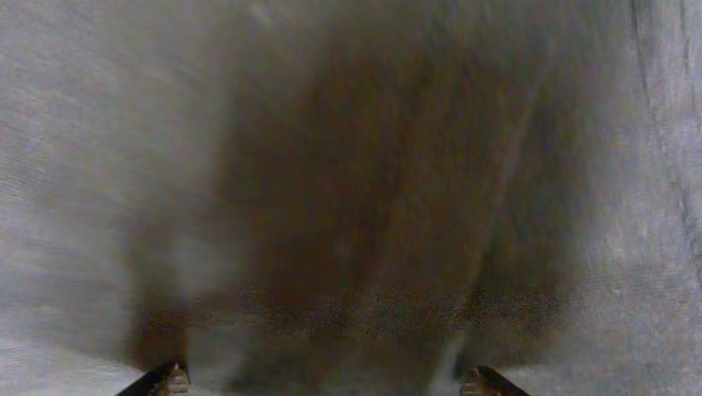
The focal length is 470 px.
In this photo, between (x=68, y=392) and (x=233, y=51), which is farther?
(x=68, y=392)

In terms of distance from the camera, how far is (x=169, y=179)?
8.8cm

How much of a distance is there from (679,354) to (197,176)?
0.107m

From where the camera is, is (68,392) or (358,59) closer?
(358,59)

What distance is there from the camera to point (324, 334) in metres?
0.099

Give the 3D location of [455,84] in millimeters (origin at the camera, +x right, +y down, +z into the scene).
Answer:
(18, -20, 84)

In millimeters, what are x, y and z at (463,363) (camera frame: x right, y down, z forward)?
(25, 36, 102)

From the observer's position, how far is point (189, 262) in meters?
0.094

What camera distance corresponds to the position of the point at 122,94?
0.274ft

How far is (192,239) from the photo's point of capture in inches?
3.63

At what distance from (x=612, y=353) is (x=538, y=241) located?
0.032 meters

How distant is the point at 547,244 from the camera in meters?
0.094

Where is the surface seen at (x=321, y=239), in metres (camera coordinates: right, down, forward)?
(-0.006, 0.008, 0.093)

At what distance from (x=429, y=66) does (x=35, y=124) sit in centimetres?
7.4

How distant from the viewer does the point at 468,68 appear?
83mm

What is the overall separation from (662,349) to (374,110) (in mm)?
80

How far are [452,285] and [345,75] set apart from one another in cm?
4.7

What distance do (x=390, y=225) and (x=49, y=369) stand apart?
8.5cm

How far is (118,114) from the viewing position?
8.5cm

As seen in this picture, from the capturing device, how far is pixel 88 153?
0.284ft

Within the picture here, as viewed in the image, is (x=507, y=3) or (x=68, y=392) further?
(x=68, y=392)
